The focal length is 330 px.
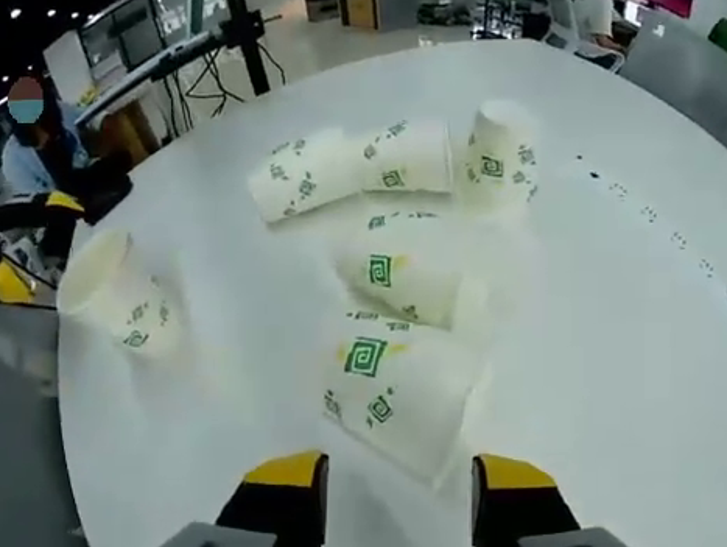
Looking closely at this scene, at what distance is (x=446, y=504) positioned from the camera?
5.26 inches

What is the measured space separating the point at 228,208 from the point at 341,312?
18.0cm

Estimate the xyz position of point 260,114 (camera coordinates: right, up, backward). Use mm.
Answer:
(-166, 250, -452)

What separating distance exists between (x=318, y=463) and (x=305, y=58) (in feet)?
12.679

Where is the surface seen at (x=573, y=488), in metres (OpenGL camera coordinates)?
(0.114, -0.118, -0.122)

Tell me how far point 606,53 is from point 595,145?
1.627 meters

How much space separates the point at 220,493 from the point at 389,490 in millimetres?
103

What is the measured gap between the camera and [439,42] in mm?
2970

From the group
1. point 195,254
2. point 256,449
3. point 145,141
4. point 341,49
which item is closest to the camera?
point 256,449

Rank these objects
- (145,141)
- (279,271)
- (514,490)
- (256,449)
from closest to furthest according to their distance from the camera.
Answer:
(514,490) < (256,449) < (279,271) < (145,141)

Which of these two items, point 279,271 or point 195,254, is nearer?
point 279,271

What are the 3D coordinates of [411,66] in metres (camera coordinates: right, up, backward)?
(0.078, 0.388, -0.514)

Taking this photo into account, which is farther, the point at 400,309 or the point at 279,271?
the point at 279,271

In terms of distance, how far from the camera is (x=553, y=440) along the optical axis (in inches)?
5.61

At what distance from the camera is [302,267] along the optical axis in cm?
24.3

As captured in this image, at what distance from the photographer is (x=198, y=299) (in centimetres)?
24.0

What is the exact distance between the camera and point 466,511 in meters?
0.129

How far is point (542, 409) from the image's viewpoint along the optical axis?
0.509 feet

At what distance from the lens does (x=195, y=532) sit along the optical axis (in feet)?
0.160

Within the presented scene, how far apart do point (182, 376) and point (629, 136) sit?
1.993 feet

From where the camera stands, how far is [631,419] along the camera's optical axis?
5.35 inches

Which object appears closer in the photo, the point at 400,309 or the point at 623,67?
the point at 400,309

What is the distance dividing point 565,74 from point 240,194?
0.661 metres
